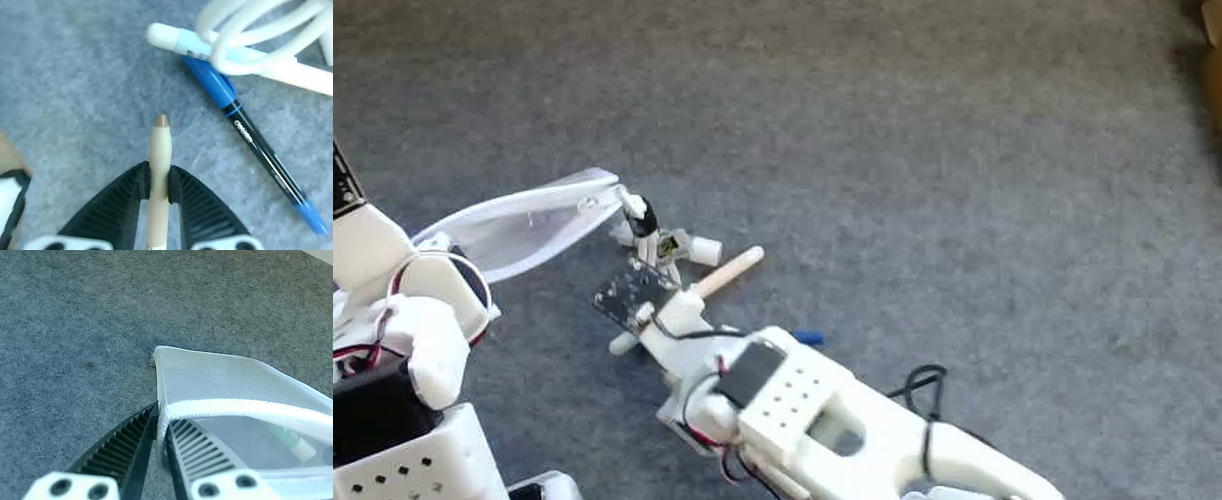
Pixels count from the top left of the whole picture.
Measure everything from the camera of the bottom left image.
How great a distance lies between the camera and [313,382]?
1.032ft

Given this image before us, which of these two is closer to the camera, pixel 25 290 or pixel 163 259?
pixel 25 290

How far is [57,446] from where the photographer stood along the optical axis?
256 mm

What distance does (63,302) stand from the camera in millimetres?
323

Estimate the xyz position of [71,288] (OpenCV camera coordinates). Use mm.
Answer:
(-133, -122, 332)

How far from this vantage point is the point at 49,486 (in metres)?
0.071

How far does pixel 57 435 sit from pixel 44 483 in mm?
208

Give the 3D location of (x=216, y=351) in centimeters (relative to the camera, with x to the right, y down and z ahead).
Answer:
(6.8, -3.3, 31.7)

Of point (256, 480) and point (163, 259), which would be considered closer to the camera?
point (256, 480)

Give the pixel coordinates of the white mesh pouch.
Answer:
(234,391)

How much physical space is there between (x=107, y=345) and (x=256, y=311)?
0.723ft

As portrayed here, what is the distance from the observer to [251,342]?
32.7 cm

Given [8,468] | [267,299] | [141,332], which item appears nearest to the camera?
[8,468]

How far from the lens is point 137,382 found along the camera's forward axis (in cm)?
29.2

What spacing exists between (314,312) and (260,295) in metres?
0.085

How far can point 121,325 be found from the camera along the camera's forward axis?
0.319 meters

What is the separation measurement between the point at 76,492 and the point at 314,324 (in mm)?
387

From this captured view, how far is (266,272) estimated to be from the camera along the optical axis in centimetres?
37.6
